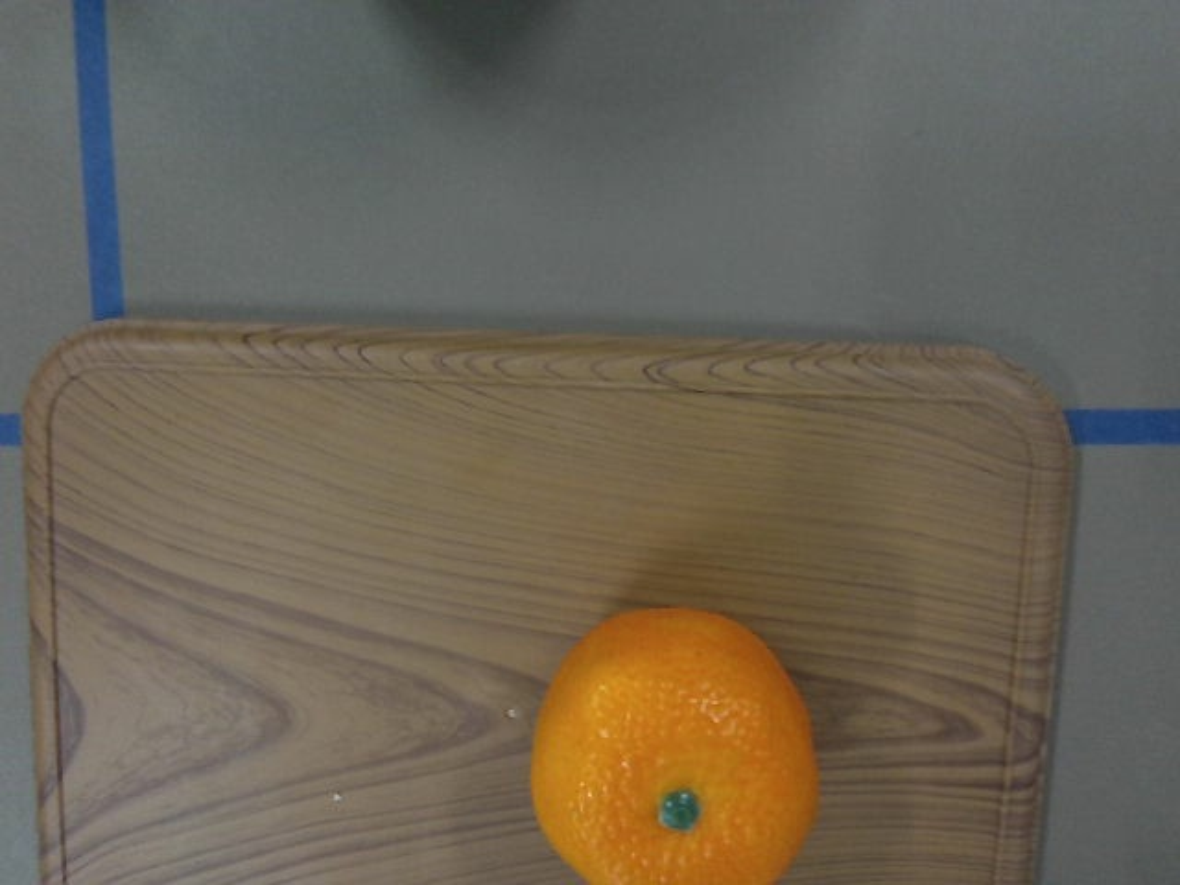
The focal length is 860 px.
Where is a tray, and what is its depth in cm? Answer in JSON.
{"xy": [325, 552], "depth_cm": 24.8}
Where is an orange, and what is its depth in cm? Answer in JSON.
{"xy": [677, 775], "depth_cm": 19.2}
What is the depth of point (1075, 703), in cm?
24.9
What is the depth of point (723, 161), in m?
0.24
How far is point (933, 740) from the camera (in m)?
0.24
